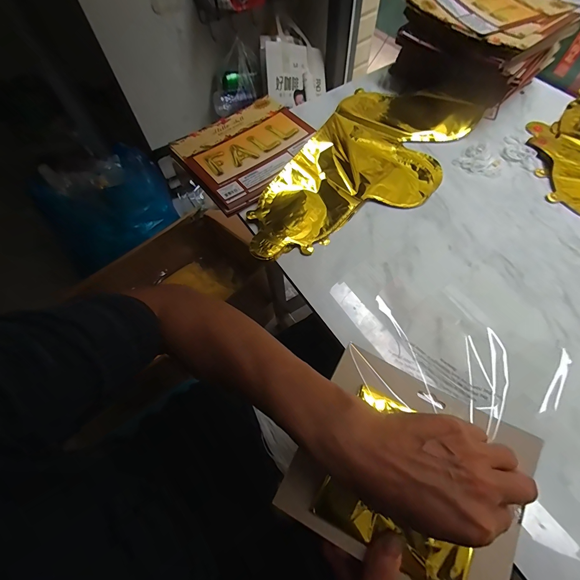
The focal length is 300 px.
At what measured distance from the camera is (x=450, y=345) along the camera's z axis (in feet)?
1.080

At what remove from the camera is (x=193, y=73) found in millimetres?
951

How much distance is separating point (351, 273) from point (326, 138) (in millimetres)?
237

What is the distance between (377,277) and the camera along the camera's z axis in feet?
1.214

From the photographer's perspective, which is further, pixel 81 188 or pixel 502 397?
pixel 81 188

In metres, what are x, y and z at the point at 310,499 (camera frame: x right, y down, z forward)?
(0.018, 0.187, 0.271)

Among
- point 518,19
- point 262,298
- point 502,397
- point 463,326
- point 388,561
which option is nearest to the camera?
point 388,561

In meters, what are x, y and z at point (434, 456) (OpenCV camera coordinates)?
(0.103, 0.118, 0.216)

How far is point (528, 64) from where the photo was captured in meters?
0.454

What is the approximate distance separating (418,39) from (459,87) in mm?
99

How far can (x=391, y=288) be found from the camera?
0.363 meters

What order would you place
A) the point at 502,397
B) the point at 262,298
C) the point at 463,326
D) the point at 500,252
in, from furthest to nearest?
1. the point at 262,298
2. the point at 500,252
3. the point at 463,326
4. the point at 502,397

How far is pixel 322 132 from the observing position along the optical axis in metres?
0.471

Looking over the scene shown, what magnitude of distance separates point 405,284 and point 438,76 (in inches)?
14.80

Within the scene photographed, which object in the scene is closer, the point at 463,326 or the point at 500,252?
the point at 463,326

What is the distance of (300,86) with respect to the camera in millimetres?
893

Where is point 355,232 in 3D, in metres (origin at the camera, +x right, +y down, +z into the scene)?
(0.087, -0.076, 0.403)

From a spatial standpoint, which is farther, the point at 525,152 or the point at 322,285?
the point at 525,152

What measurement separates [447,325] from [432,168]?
250mm

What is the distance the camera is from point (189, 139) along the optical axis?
1.565 ft

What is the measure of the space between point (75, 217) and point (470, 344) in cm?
106.0

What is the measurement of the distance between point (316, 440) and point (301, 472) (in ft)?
0.241

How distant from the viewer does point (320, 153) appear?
454 millimetres
